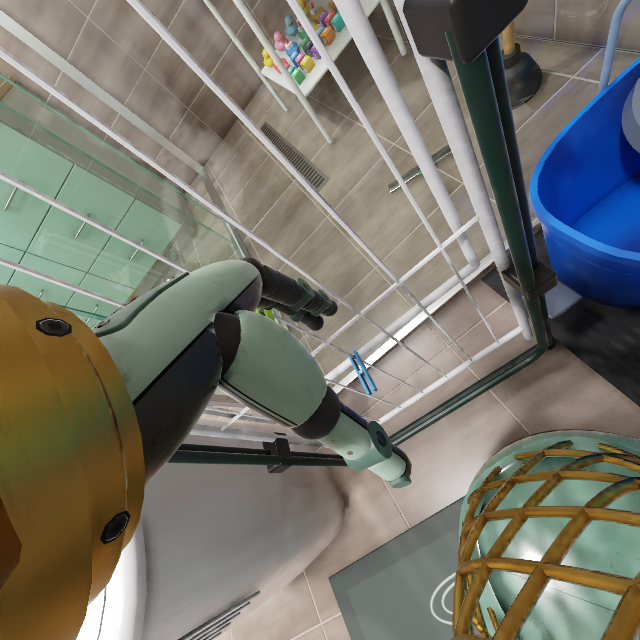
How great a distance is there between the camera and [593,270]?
44.9cm

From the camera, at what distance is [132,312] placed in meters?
0.064

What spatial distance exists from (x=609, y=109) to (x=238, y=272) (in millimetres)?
663

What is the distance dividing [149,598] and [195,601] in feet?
0.243

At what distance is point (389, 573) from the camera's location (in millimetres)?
645

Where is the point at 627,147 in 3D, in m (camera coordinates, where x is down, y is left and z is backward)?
(-0.313, -0.559, -0.520)

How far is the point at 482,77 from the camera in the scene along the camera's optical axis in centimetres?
16.6

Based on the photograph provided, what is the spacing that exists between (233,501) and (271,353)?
21.60 inches

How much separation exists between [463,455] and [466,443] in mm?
27

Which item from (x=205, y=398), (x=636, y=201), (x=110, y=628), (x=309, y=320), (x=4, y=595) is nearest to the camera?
(x=4, y=595)

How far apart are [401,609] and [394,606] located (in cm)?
1.6

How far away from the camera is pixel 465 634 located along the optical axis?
0.647 ft

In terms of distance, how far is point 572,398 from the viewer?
555 mm

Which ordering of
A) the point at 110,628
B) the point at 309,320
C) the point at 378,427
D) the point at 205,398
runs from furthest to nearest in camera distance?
the point at 110,628 → the point at 309,320 → the point at 378,427 → the point at 205,398

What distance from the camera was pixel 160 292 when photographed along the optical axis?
0.075 metres

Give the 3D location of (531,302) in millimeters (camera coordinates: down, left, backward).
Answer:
(-24, -285, -386)

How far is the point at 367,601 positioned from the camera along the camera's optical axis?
654 mm

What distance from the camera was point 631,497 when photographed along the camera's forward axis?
0.351 m

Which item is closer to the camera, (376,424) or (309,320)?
(376,424)

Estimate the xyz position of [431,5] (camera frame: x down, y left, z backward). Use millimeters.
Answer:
(-163, -58, -149)

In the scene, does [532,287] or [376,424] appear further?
[532,287]

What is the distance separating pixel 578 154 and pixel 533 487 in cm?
53.8

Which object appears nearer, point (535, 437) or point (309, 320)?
point (309, 320)
